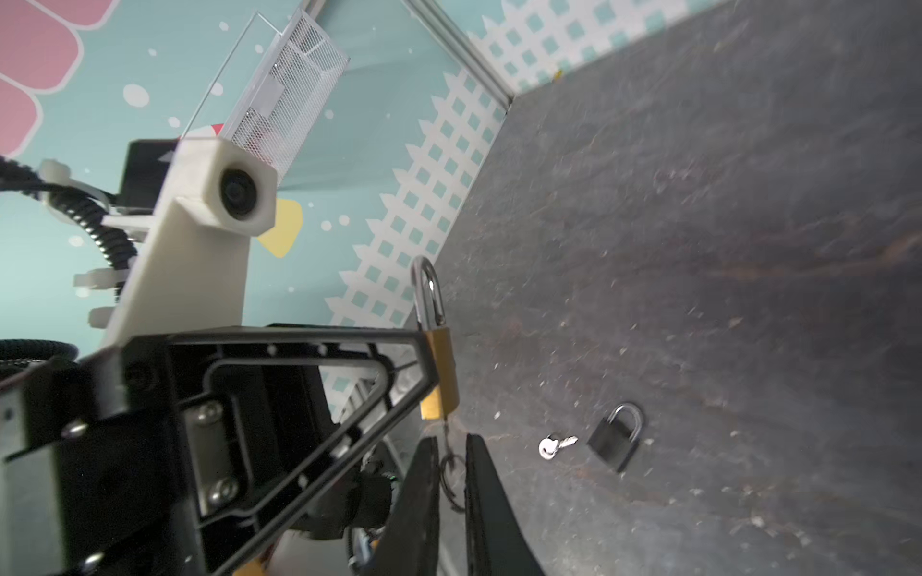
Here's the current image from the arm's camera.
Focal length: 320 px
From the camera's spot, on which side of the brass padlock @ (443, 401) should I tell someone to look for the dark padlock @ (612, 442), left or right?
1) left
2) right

2

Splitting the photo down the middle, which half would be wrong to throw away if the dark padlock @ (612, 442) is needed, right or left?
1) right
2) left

1

